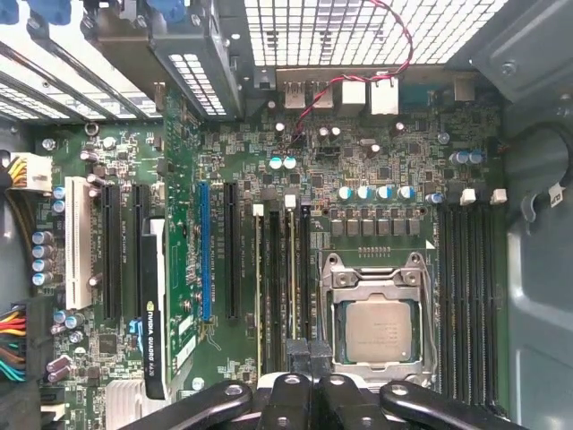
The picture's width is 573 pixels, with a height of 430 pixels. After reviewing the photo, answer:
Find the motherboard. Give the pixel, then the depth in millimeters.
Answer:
[376,171], 242 millimeters

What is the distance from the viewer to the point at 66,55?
0.485ft

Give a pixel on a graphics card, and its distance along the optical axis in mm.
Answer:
(153,305), 172 mm

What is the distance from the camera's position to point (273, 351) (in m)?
0.237

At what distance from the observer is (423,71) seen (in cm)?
21.3

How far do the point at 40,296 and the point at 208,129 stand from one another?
15.8 cm

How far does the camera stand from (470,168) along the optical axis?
24.2cm

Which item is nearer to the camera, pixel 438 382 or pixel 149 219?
pixel 149 219

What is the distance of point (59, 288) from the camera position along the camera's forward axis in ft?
0.777

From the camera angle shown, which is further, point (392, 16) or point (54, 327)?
point (54, 327)

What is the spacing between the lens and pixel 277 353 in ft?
0.777

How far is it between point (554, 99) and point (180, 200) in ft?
0.695

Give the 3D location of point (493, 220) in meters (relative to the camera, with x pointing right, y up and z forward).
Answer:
(0.142, 0.000, 0.240)

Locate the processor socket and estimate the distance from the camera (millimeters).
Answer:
(376, 327), 234 millimeters

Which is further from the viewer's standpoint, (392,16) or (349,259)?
(349,259)

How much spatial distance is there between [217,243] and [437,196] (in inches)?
5.93

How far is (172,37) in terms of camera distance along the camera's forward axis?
0.134m

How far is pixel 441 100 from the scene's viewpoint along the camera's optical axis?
9.29 inches

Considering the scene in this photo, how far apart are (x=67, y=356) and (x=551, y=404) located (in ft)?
1.009

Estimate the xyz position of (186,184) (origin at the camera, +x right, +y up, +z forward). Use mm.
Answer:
(-55, 20, 200)
